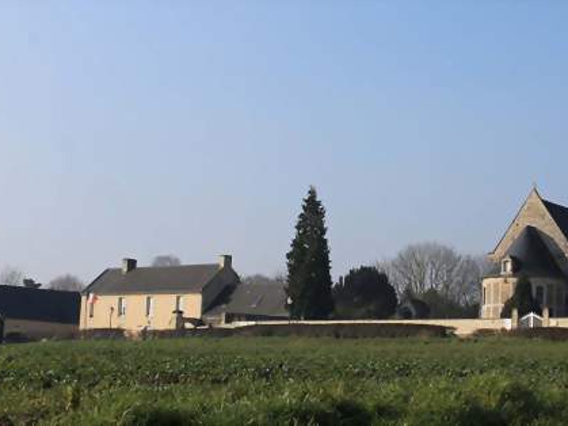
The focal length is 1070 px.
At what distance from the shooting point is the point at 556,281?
230 feet

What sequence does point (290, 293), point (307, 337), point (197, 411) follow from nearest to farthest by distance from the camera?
point (197, 411)
point (307, 337)
point (290, 293)

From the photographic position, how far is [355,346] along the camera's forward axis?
121 ft

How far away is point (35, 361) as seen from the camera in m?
22.4

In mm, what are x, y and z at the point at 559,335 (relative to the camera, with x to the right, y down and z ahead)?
(11512, 5138, 44375)

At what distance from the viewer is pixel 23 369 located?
1994 centimetres

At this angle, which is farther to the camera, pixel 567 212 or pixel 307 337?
pixel 567 212

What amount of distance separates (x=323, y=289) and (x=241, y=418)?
57.5 metres

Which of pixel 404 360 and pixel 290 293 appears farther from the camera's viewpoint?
pixel 290 293

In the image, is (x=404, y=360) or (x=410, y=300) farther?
(x=410, y=300)

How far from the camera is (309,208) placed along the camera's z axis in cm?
7101

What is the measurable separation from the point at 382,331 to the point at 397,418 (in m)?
37.9

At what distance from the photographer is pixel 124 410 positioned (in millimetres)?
11075

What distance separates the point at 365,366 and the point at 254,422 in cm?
1236

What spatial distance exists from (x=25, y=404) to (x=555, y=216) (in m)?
65.4

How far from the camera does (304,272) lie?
6815cm

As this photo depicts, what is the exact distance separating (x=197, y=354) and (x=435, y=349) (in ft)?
31.5

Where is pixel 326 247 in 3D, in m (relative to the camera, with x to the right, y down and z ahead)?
(2.73, 2.25, 69.64)

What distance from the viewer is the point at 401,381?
16.1 m

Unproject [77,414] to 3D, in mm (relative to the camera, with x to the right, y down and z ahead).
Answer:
(-2103, 2058, 11083)

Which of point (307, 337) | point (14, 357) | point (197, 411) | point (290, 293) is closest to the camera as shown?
point (197, 411)

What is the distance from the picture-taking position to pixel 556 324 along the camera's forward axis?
52318 millimetres

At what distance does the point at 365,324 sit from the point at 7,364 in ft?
104
